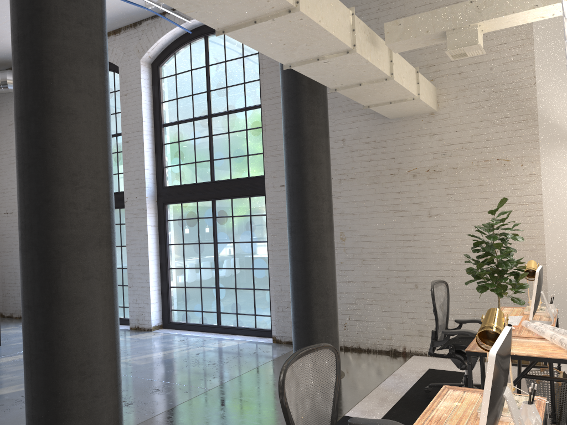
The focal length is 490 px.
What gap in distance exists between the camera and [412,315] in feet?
20.2

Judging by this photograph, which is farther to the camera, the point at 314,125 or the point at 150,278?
the point at 150,278

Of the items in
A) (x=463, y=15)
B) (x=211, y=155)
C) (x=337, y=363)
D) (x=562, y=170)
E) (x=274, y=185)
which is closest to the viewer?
(x=337, y=363)

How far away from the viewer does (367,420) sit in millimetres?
2504

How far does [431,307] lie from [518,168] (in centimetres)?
193

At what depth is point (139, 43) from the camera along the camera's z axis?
858 cm

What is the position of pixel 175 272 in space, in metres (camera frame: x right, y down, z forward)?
(-1.89, 0.92, 8.64)

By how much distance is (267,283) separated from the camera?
766cm

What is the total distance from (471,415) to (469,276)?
145 inches

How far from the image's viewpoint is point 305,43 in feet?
11.6

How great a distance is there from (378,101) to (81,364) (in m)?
3.99

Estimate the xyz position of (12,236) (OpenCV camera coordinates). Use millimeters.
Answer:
(-5873, 345, 10638)

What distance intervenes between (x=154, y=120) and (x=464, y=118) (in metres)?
5.36

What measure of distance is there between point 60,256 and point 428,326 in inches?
184

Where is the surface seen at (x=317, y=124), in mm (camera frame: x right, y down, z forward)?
(372, -1042, 5364)

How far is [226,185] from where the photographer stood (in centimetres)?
797

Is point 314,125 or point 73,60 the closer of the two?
point 73,60

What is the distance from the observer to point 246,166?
7.84 metres

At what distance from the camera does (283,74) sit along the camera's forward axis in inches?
215

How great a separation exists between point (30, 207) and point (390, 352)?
4.89 meters

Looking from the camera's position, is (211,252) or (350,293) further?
(211,252)

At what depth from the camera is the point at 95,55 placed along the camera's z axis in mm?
2840

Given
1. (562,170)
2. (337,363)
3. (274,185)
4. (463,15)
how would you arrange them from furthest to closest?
1. (274,185)
2. (562,170)
3. (463,15)
4. (337,363)
